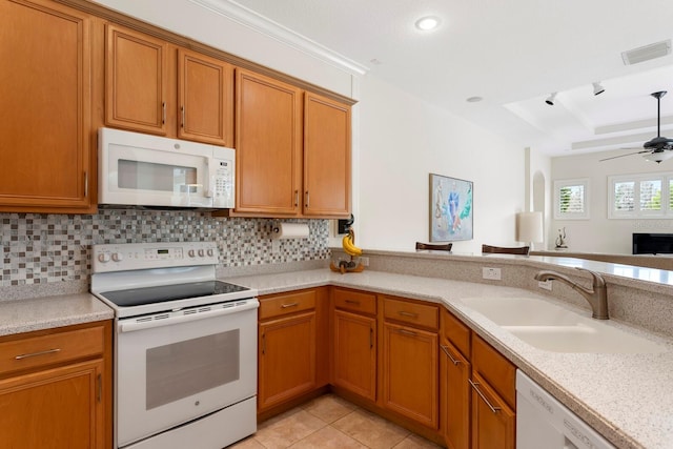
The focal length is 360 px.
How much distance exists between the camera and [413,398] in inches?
83.6

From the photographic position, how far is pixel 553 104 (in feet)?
15.4

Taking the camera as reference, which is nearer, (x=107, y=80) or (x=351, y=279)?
(x=107, y=80)

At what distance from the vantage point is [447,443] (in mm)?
1927

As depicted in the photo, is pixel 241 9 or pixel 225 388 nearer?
pixel 225 388

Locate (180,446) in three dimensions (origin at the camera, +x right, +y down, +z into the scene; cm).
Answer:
(-79, 113, 182)

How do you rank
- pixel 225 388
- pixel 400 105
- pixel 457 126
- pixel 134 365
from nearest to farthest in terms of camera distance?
pixel 134 365 → pixel 225 388 → pixel 400 105 → pixel 457 126

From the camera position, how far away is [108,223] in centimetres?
211

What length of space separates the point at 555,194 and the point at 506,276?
6.79 meters

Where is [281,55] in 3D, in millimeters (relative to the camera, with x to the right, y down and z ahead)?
(-425, -1303, 2752)

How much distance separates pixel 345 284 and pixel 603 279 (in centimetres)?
145

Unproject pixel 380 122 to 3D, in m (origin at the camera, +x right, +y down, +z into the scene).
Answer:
(0.46, -1.08, 3.79)

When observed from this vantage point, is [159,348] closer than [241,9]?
Yes

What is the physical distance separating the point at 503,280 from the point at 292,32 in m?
2.36

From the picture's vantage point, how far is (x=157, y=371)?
175cm

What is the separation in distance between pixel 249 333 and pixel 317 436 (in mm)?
752

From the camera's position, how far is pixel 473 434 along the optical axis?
1.55 meters

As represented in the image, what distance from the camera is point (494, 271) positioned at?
2350 mm

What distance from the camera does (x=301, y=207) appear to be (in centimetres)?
275

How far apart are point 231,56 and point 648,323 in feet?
8.44

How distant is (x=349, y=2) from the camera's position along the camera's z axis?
2398mm

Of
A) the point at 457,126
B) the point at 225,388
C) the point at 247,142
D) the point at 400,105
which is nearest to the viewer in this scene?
the point at 225,388

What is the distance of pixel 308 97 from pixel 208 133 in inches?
35.8
